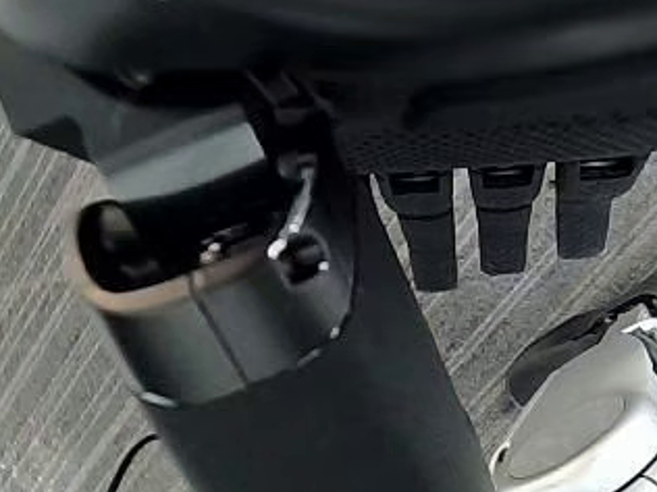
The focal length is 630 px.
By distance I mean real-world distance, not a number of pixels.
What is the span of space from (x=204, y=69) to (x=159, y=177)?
0.01 metres

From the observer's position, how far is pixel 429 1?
0.05 m

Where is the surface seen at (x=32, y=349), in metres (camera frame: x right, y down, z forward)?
(-0.414, 0.152, 0.932)

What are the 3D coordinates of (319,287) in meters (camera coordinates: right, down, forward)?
(-0.001, 0.004, 0.064)

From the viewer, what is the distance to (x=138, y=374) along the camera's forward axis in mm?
67

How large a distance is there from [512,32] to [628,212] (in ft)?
1.88

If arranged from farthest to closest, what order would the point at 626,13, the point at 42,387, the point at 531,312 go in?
the point at 42,387 → the point at 531,312 → the point at 626,13

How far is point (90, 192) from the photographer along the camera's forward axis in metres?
0.83

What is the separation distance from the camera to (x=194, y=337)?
6.3cm

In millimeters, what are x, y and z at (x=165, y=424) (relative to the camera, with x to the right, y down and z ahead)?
(-18, 20, 69)

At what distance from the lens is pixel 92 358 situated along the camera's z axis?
0.88m

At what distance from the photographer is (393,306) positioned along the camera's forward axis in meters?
0.07

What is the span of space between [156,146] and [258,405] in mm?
28

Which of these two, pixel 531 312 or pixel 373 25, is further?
pixel 531 312

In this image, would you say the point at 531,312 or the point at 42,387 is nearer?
the point at 531,312

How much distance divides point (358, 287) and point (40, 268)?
913 millimetres

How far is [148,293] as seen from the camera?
2.49 inches

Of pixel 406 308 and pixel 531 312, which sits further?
pixel 531 312

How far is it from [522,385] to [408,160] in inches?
21.55

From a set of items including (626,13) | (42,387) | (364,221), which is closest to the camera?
(626,13)

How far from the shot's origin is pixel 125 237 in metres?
0.07

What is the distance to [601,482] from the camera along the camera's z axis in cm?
24.0
